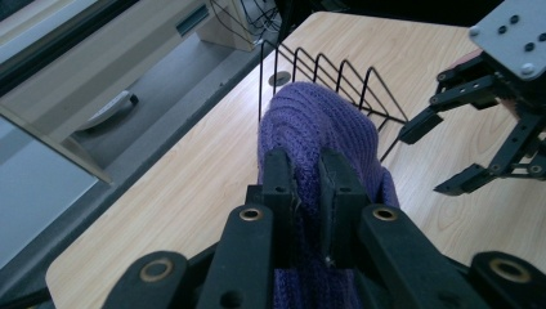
closer one? pixel (513, 267) / pixel (432, 215)
A. pixel (513, 267)
B. pixel (432, 215)
A. pixel (513, 267)
How far is pixel (25, 13) from where the picture was taken?
A. 17 in
B. 27 in
C. 66 in
D. 42 in
D. 42 in
depth from camera for the purple knit beanie @ (322, 129)
A. 4 in
B. 3 in
A. 4 in
camera to pixel (27, 278) distance pls
A. 86 in
B. 49 in
B. 49 in
In this image, which is closer: pixel (531, 162) or pixel (170, 258)?
A. pixel (170, 258)
B. pixel (531, 162)
A. pixel (170, 258)
Could you work out the distance between pixel (513, 267) and the purple knit beanie @ (322, 129)?
A. 3 in
B. 2 in
A. 3 in
